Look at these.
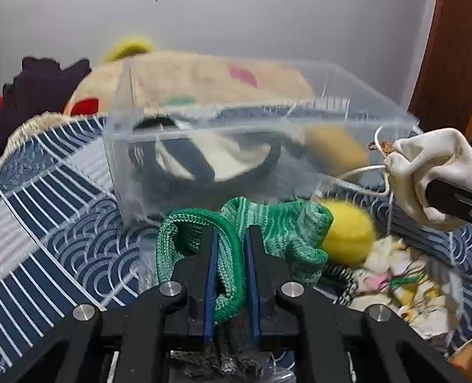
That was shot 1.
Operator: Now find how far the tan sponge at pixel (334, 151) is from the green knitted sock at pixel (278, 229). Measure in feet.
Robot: 0.4
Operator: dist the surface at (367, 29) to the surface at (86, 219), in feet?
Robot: 6.9
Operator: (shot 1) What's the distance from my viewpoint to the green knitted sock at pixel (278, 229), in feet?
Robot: 0.4
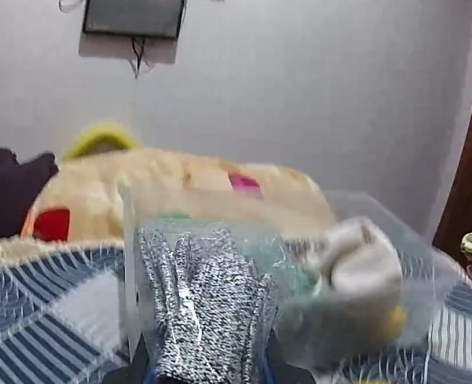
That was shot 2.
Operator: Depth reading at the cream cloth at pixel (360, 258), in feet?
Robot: 0.8
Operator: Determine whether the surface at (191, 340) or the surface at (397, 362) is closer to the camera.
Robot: surface at (191, 340)
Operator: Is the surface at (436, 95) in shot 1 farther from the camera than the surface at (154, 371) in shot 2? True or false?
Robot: True.
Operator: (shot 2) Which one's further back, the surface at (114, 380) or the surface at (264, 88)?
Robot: surface at (264, 88)
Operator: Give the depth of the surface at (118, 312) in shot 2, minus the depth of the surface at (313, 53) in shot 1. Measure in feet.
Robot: -4.5
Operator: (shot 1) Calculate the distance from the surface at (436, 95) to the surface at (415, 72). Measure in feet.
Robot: 1.0
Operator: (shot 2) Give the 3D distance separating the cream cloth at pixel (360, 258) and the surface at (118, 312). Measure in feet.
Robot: 0.6
